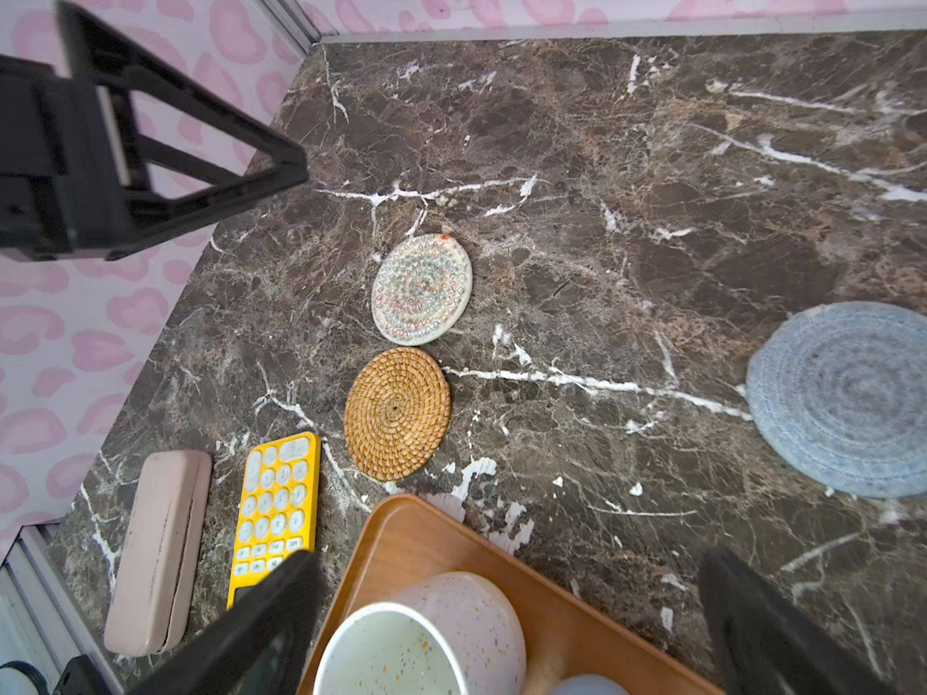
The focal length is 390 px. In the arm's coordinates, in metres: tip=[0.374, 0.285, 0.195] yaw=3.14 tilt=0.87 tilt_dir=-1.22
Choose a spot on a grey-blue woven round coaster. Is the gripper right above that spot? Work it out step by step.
Grey-blue woven round coaster: at (868, 389)
Spot straight below the gripper: (608, 519)
Error right in the image: about 0.152 m
Error up in the image: about 0.066 m
Image right, in the arm's axes = (cos(yaw), sin(yaw)) = (cos(3.14), sin(3.14)) = (-1.000, 0.002)
Image up, in the arm's axes = (-sin(yaw), cos(yaw)) = (-0.002, -1.000)
Move = error right * image right + error up * image up = 0.152 * (-1.000, 0.002) + 0.066 * (-0.002, -1.000) = (-0.152, -0.066) m
Target = tip + move = (0.374, 0.285) + (-0.152, -0.066) = (0.222, 0.219) m
Length of the move = sqrt((-0.152)^2 + (-0.066)^2) = 0.166 m
Lined up (within 0.02 m)? 0.166 >= 0.02, so no
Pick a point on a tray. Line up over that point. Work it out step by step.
Tray: at (416, 544)
Spot straight below the gripper: (608, 519)
Error right in the image: about -0.144 m
Error up in the image: about -0.018 m
Image right, in the arm's axes = (cos(yaw), sin(yaw)) = (cos(3.14), sin(3.14)) = (-1.000, 0.002)
Image up, in the arm's axes = (-sin(yaw), cos(yaw)) = (-0.002, -1.000)
Move = error right * image right + error up * image up = -0.144 * (-1.000, 0.002) + (-0.018) * (-0.002, -1.000) = (0.144, 0.018) m
Target = tip + move = (0.374, 0.285) + (0.144, 0.018) = (0.518, 0.303) m
Length of the move = sqrt(0.144^2 + 0.018^2) = 0.145 m
Already lined up (within 0.02 m)? 0.145 >= 0.02, so no
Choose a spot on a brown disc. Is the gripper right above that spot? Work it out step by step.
Brown disc: at (397, 409)
Spot straight below the gripper: (608, 519)
Error right in the image: about -0.170 m
Error up in the image: about 0.080 m
Image right, in the arm's axes = (cos(yaw), sin(yaw)) = (cos(3.14), sin(3.14)) = (-1.000, 0.002)
Image up, in the arm's axes = (-sin(yaw), cos(yaw)) = (-0.002, -1.000)
Move = error right * image right + error up * image up = -0.170 * (-1.000, 0.002) + 0.080 * (-0.002, -1.000) = (0.170, -0.080) m
Target = tip + move = (0.374, 0.285) + (0.170, -0.080) = (0.544, 0.205) m
Length of the move = sqrt(0.170^2 + (-0.080)^2) = 0.188 m
Lined up (within 0.02 m)? 0.188 >= 0.02, so no
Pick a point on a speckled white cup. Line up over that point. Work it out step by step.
Speckled white cup: at (439, 638)
Spot straight below the gripper: (608, 519)
Error right in the image: about -0.068 m
Error up in the image: about -0.044 m
Image right, in the arm's axes = (cos(yaw), sin(yaw)) = (cos(3.14), sin(3.14)) = (-1.000, 0.002)
Image up, in the arm's axes = (-sin(yaw), cos(yaw)) = (-0.002, -1.000)
Move = error right * image right + error up * image up = -0.068 * (-1.000, 0.002) + (-0.044) * (-0.002, -1.000) = (0.068, 0.044) m
Target = tip + move = (0.374, 0.285) + (0.068, 0.044) = (0.442, 0.329) m
Length of the move = sqrt(0.068^2 + 0.044^2) = 0.081 m
Already lined up (within 0.02 m)? 0.081 >= 0.02, so no
